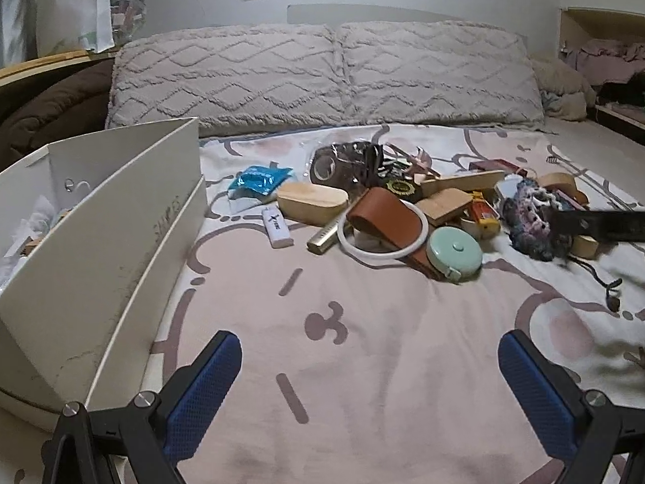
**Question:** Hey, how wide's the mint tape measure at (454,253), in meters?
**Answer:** 0.051

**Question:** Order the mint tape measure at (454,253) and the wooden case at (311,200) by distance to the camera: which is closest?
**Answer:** mint tape measure

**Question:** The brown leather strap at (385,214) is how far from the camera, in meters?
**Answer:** 0.271

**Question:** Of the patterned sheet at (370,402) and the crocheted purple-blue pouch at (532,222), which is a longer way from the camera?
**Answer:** crocheted purple-blue pouch

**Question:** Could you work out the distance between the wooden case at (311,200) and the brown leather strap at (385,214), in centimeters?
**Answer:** 8.7

